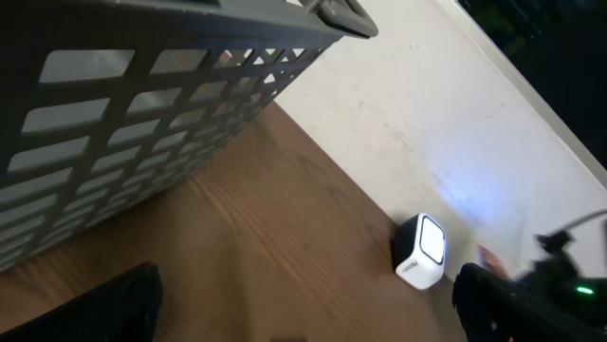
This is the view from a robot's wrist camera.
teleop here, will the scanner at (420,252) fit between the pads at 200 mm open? yes
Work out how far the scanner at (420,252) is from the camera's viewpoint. Relative to the camera, the scanner at (420,252) sits at a depth of 55.7 cm.
